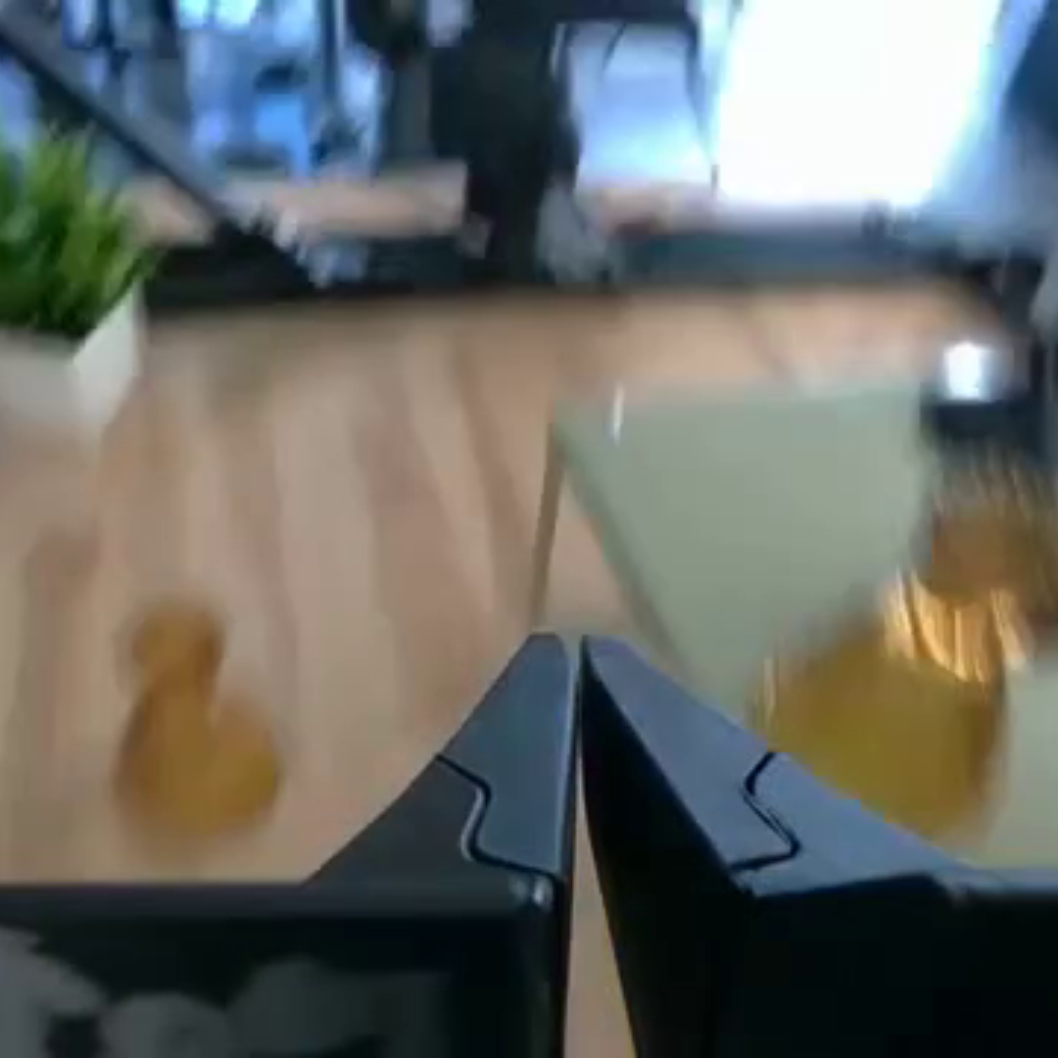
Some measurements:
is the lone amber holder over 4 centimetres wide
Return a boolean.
true

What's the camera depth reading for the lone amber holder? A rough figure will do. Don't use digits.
thirty-six centimetres

